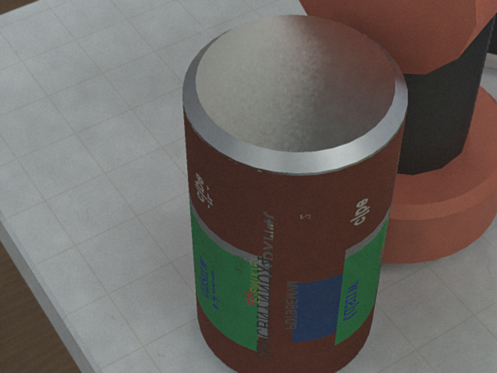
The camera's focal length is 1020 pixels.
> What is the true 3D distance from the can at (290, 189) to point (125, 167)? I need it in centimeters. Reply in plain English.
My estimate is 16.8 cm.
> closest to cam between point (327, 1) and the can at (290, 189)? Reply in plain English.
The can at (290, 189) is closer to the camera.
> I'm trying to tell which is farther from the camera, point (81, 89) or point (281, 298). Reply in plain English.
Looks like point (81, 89).
